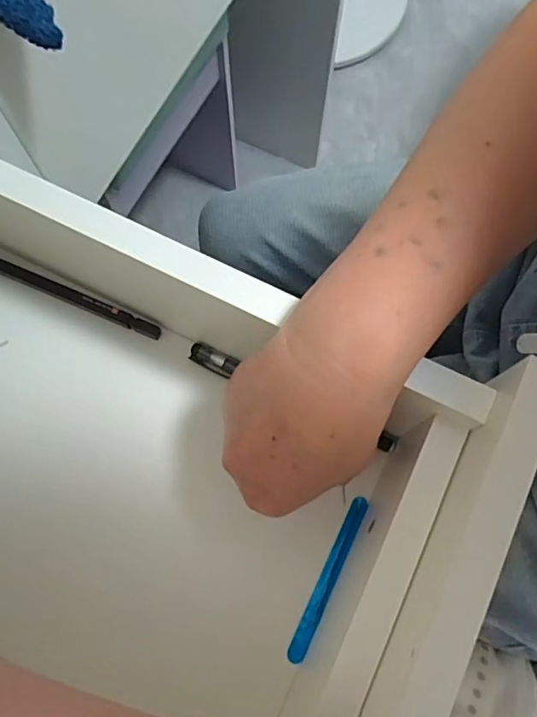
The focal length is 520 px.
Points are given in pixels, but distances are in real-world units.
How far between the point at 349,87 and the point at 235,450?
115.2 centimetres

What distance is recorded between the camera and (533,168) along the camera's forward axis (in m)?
0.234

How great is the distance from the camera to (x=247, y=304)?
0.837 ft

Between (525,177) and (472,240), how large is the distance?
44 mm

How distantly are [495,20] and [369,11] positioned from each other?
34.6cm

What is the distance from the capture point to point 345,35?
1.176 meters

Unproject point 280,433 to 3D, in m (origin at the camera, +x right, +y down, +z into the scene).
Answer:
(0.005, 0.033, 0.226)

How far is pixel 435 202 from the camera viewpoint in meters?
0.223

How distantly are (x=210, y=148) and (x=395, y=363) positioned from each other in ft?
3.043

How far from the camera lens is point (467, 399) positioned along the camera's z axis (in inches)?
9.51

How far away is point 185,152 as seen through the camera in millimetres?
1040

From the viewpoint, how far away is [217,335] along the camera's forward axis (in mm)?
338

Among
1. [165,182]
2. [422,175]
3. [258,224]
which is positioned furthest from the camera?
[165,182]

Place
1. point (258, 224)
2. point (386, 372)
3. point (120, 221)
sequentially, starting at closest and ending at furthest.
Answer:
point (386, 372) < point (120, 221) < point (258, 224)

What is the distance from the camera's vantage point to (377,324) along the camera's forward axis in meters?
0.205

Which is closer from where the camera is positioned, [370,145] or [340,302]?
[340,302]

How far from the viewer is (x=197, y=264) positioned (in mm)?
261

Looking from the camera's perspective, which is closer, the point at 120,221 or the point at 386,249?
the point at 386,249

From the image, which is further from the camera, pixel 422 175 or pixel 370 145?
pixel 370 145

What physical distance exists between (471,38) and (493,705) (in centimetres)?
143.0

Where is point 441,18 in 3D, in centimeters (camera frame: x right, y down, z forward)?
(41.9, -81.8, 130.4)

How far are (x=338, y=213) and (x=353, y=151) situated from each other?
792mm

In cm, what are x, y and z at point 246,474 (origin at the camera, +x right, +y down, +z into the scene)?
(-1.1, 5.6, 24.7)
